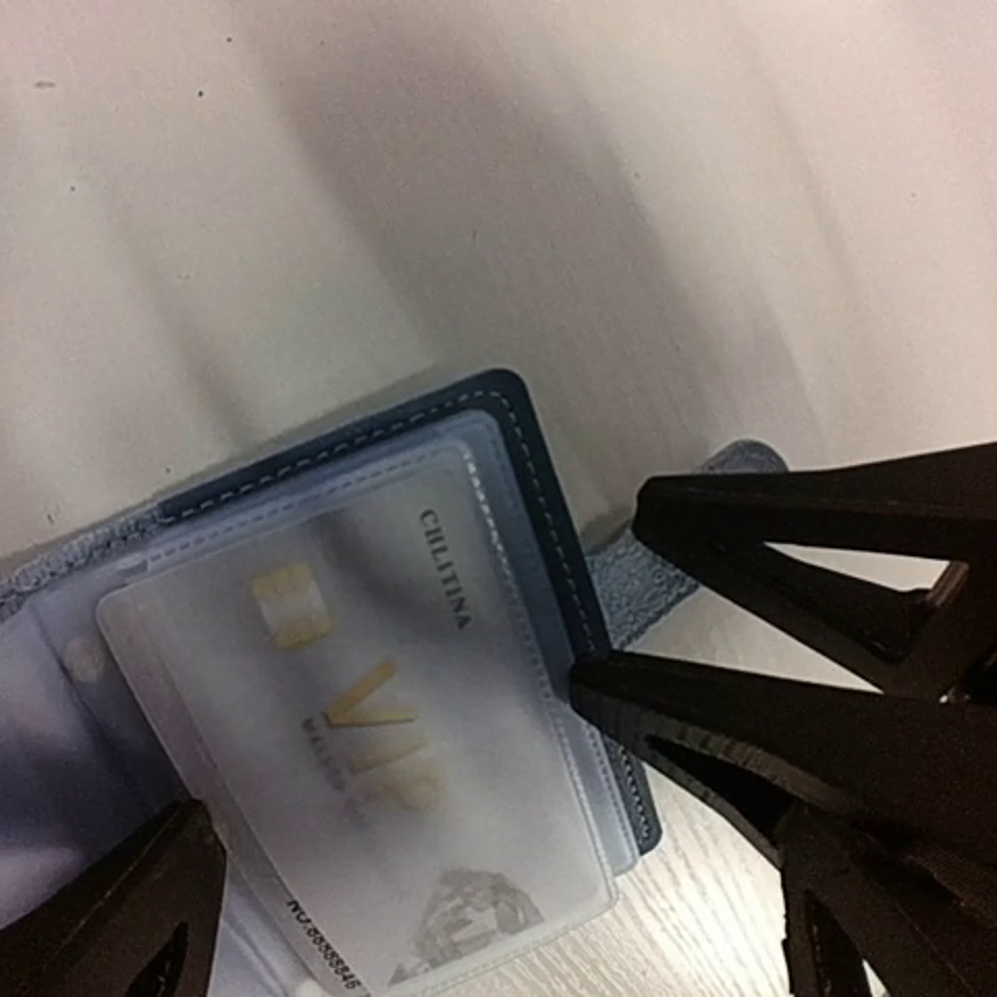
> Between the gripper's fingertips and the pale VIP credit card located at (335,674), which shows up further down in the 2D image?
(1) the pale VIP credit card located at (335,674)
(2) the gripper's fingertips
(2) the gripper's fingertips
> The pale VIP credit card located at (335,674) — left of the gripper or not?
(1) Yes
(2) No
(1) Yes
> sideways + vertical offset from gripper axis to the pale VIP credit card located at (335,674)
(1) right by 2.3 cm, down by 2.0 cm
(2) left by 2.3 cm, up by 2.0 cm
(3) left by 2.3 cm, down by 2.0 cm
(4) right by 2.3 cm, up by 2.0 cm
(2) left by 2.3 cm, up by 2.0 cm
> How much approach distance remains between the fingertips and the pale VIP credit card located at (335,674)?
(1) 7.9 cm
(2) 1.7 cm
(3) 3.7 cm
(2) 1.7 cm
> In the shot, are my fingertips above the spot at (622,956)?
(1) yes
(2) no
(1) yes
